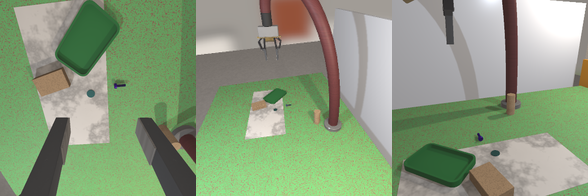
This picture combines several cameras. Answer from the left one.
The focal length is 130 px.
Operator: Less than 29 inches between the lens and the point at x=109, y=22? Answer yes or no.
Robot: Yes
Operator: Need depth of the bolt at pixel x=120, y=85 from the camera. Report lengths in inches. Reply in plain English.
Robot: The depth is 15.1 inches.
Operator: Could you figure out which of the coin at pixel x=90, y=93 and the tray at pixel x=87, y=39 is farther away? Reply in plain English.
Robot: That would be the coin.
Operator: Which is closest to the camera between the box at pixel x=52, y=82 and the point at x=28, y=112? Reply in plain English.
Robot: The box at pixel x=52, y=82 is nearer.
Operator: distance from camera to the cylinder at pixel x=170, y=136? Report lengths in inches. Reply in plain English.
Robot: I'd estimate 15.9 inches.
